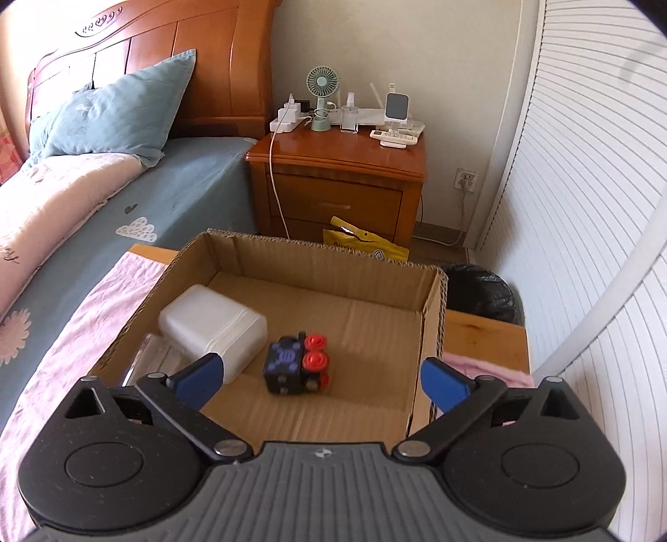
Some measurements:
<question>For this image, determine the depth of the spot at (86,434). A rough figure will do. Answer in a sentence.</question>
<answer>That's 5 centimeters.</answer>
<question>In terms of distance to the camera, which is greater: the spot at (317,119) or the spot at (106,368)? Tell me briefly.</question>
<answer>The spot at (317,119), by depth.</answer>
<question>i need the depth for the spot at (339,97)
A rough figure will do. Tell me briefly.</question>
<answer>Close to 87 centimeters.</answer>
